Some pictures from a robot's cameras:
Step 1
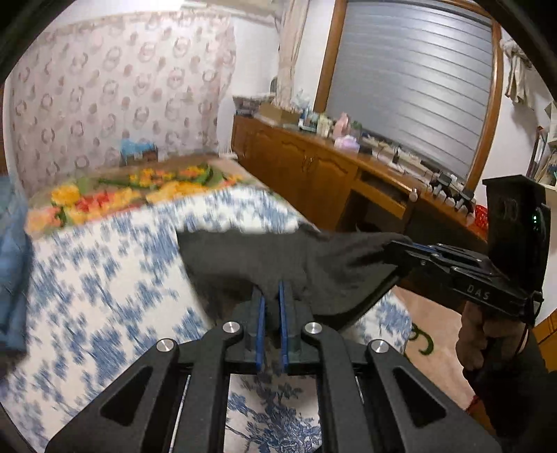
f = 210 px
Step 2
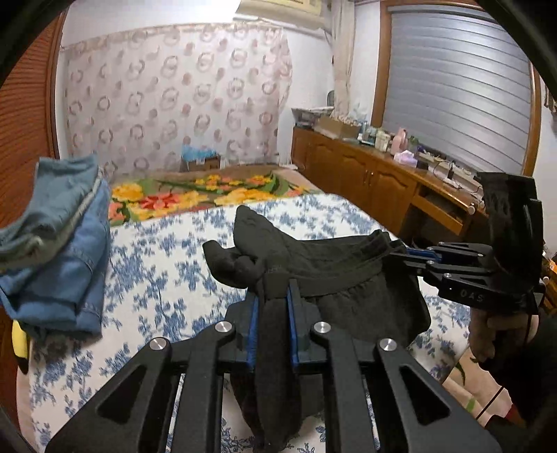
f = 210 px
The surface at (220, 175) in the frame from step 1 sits 49.3 inches from the camera.
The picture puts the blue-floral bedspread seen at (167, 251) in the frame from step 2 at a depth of 12.7 inches.
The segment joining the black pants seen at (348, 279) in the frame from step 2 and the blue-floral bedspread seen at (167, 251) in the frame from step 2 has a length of 11.0 inches.
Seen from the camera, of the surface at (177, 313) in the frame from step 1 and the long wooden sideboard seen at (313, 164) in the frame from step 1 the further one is the long wooden sideboard seen at (313, 164) in the frame from step 1.
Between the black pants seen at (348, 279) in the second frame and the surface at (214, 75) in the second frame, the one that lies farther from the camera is the surface at (214, 75) in the second frame.
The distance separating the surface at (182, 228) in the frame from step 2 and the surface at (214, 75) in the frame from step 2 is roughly 74.2 inches.
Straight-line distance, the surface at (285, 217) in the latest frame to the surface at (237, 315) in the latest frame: 14.2 inches.
